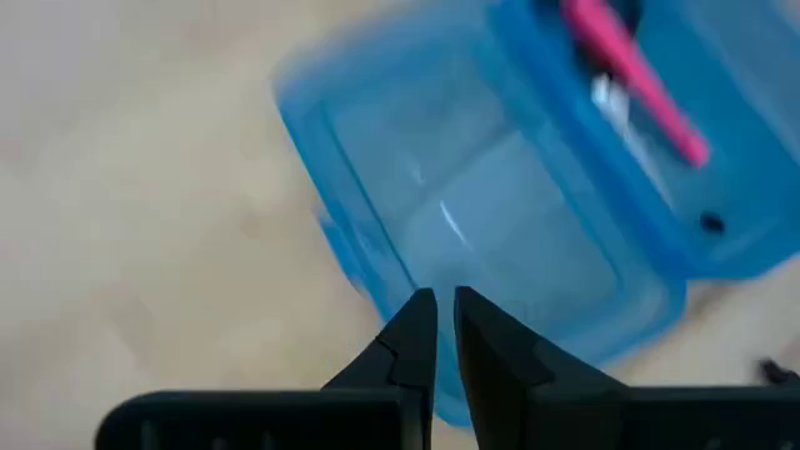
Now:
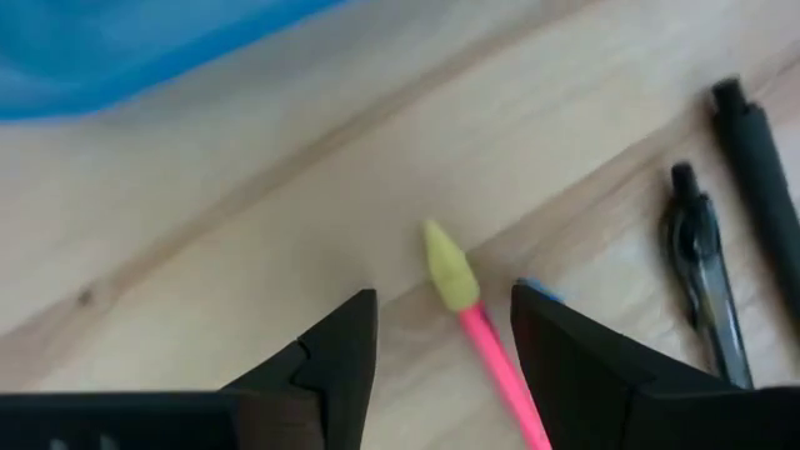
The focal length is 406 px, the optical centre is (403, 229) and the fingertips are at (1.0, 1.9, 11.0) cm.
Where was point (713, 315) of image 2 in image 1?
out of view
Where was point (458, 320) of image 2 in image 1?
out of view
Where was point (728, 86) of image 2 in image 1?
[769, 364]
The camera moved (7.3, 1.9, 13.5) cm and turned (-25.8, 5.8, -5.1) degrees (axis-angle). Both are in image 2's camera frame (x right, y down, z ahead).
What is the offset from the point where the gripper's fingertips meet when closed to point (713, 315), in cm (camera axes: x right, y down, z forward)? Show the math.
Same point in image 1: out of view, so can't triangulate
Depth by eye ≈ 11.3 cm
Right of the camera = (x − centre x) × depth / focal length = (713 − 403) × 11.3 / 406 = 8.6 cm
Down from the camera = (y − centre y) × depth / focal length = (315 − 229) × 11.3 / 406 = 2.4 cm
From the fingertips = (right, down, depth) − fingertips = (8.6, 2.4, 11.3) − (1.0, 1.9, 11.0) = (7.6, 0.5, 0.3) cm
Between the fingers? no
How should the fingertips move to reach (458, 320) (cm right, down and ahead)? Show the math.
Same point in image 1: out of view, so can't triangulate
Depth by eye ≈ 10.9 cm
Right of the camera = (x − centre x) × depth / focal length = (458 − 403) × 10.9 / 406 = 1.5 cm
Down from the camera = (y − centre y) × depth / focal length = (320 − 229) × 10.9 / 406 = 2.4 cm
From the fingertips = (right, down, depth) − fingertips = (1.5, 2.4, 10.9) − (1.0, 1.9, 11.0) = (0.5, 0.5, -0.1) cm
Between the fingers? yes
